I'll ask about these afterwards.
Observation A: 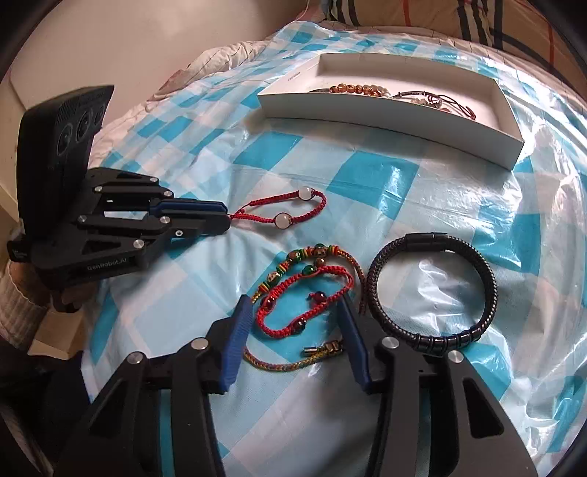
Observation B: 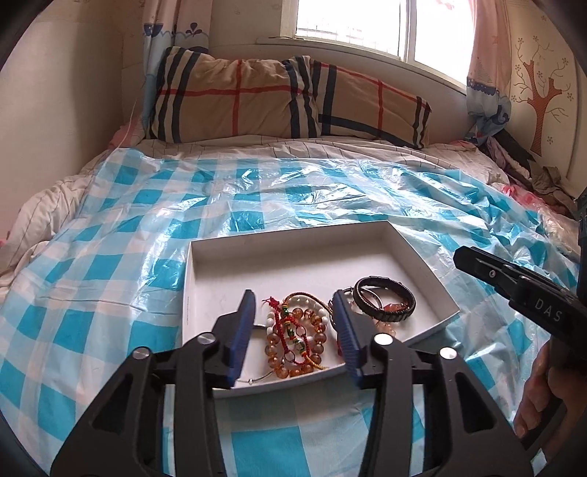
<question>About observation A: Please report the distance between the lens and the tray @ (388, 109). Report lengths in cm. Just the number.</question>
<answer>16.4</answer>
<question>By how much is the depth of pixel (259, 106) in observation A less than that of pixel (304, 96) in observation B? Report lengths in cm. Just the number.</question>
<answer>44.2</answer>
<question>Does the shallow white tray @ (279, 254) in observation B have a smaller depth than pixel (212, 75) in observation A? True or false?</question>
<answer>true</answer>
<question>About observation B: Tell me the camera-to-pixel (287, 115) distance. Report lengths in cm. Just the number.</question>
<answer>70.8</answer>
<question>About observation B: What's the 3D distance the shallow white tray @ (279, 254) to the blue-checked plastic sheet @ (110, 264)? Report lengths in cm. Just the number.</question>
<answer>24.7</answer>
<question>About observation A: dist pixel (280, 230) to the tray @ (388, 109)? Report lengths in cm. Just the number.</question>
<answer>14.7</answer>
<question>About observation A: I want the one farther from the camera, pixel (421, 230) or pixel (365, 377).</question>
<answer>pixel (421, 230)</answer>
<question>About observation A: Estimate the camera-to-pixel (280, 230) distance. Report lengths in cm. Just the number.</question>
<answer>15.3</answer>
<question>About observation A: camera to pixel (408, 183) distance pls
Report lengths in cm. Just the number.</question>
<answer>14.9</answer>
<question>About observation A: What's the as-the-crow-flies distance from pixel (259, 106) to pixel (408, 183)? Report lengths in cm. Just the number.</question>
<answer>24.1</answer>
